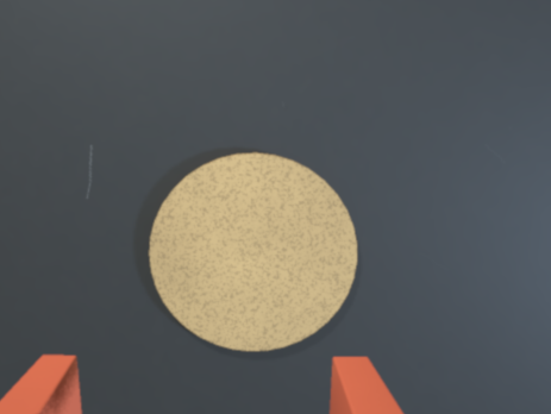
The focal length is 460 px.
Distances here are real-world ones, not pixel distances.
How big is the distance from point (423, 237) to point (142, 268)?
13.7 centimetres

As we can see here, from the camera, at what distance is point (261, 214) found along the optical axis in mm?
214

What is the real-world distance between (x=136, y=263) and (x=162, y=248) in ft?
0.057

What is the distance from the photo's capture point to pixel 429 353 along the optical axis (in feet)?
0.786

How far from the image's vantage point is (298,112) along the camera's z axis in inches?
8.20

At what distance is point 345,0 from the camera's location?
7.81 inches

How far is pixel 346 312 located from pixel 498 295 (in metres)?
0.073

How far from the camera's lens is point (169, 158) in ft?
0.690

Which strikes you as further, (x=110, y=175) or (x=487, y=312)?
(x=487, y=312)

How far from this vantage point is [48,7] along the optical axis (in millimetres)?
193

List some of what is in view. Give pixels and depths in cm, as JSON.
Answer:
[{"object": "coaster", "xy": [252, 252], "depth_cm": 21.9}]

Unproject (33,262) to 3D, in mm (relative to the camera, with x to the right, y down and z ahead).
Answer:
(-120, 27, 219)

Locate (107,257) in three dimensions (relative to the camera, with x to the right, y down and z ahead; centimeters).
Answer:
(-8.3, 2.5, 22.0)

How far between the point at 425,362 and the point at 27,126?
226mm

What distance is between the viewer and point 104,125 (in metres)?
0.205

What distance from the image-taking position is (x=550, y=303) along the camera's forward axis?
236 mm
